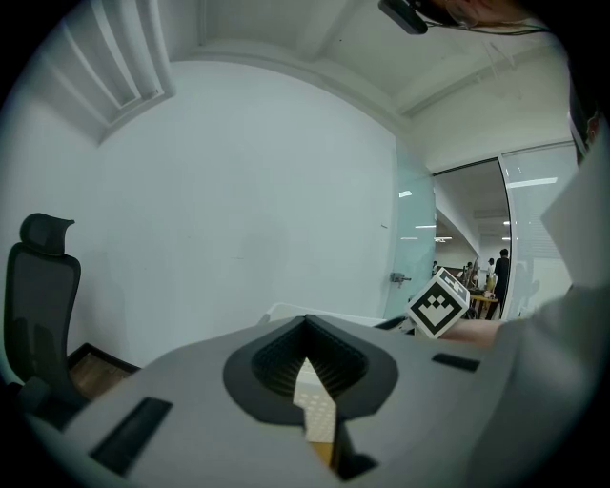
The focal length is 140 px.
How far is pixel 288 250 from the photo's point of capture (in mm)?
822

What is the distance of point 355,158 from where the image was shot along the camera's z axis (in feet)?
3.240

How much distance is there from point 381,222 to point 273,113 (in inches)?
45.04

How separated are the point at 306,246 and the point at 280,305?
0.509 m

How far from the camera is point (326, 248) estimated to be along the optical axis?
3.001 ft

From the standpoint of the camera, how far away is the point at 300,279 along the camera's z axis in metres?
0.855

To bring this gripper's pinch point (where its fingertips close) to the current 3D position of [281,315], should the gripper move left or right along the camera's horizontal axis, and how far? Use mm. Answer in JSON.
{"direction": "left", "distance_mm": 75}

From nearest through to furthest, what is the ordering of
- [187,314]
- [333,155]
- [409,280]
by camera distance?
[187,314] → [333,155] → [409,280]

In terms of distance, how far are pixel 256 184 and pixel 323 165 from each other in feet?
1.520

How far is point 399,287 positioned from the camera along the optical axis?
1.128 meters

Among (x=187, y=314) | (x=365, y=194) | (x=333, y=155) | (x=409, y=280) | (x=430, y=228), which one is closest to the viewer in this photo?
(x=187, y=314)

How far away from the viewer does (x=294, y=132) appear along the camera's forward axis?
2.638ft

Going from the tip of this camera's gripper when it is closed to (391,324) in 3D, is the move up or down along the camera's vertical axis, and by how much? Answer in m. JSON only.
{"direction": "down", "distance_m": 0.104}

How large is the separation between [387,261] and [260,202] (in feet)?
3.627

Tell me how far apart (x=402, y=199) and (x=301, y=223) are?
102.1 centimetres

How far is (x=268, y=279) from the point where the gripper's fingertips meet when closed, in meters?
0.722

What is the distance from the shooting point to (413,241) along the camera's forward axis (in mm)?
1211

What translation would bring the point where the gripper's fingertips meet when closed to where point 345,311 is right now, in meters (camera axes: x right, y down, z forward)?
(0.294, 0.443, 0.885)

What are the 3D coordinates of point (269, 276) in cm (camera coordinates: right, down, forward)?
(-20.0, 18.1, 78.5)

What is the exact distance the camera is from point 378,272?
111.2 centimetres

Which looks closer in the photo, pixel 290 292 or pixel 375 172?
pixel 290 292

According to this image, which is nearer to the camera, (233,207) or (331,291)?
(233,207)

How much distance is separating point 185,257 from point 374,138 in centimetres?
169.7

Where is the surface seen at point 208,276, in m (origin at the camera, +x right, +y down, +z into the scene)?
(-0.508, 0.170, 0.665)

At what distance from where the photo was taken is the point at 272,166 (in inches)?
30.21

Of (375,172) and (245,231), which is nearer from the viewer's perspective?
(245,231)

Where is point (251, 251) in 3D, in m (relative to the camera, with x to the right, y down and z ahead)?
(-0.289, 0.035, 0.745)
